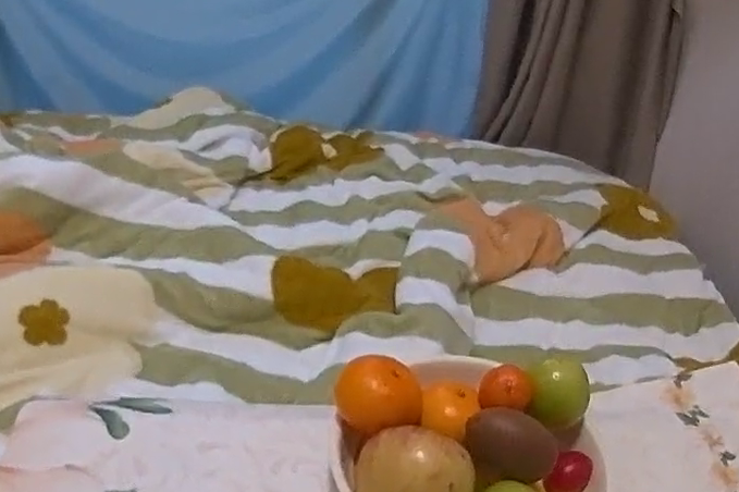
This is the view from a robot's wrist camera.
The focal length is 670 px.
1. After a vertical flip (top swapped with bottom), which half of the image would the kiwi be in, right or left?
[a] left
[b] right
b
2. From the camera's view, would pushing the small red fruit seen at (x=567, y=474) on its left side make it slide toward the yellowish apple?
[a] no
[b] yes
a
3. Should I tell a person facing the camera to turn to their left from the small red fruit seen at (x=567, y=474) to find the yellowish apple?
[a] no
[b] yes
a
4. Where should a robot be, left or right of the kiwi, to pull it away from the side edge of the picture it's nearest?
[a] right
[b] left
b
